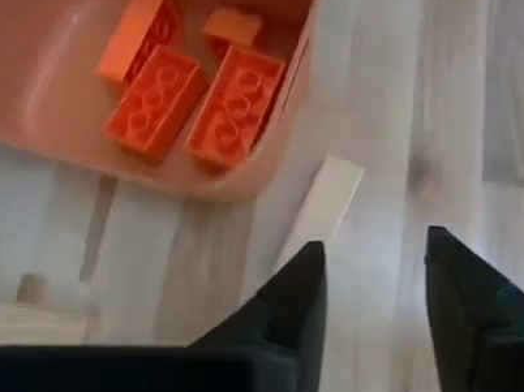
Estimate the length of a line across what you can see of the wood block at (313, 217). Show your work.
Real size ≈ 2.5 cm
Opposite edges: (299, 211), (338, 229)
Size in pixels = √((338 − 299)² + (229 − 211)²) = 43 px
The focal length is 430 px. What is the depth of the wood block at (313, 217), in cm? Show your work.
Distance from the camera = focal length × real size / size in pixels = 430 × 2.5 / 43 = 25.0 cm
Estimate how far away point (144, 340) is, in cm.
23.6
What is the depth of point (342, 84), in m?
0.271
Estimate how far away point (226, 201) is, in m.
0.242
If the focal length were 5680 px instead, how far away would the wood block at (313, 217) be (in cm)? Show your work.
Distance from the camera = focal length × real size / size in pixels = 5680 × 2.5 / 43 = 330.2 cm
